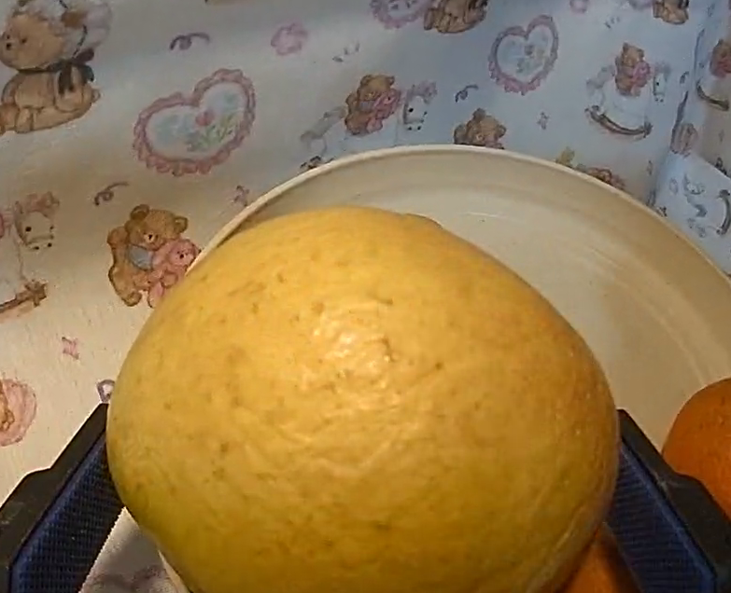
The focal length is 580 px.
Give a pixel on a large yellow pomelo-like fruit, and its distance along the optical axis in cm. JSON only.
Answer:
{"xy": [361, 441], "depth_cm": 6.2}

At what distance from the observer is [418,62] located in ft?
0.586

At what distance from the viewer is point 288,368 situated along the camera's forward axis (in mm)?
66

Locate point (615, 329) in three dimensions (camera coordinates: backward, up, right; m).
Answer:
(-0.182, -0.012, 0.085)

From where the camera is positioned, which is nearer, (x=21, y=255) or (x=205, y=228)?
(x=21, y=255)

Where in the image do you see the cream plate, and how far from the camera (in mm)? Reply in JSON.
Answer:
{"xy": [595, 226], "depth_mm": 200}

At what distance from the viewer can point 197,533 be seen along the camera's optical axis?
0.067 meters

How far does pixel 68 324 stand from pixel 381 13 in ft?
0.433

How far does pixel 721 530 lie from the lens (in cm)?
7.1

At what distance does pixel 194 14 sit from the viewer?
121 millimetres

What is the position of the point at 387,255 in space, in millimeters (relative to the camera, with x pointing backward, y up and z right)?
(-75, 5, 3)

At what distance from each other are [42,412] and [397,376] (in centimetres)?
12.7

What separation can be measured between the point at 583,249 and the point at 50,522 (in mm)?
184

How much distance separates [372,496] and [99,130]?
11.5cm

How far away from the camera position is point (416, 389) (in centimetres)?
6.5

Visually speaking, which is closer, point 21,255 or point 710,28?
point 21,255

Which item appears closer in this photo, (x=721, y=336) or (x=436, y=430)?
(x=436, y=430)

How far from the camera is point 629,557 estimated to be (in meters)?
0.089

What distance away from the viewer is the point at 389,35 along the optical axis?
16.3 cm
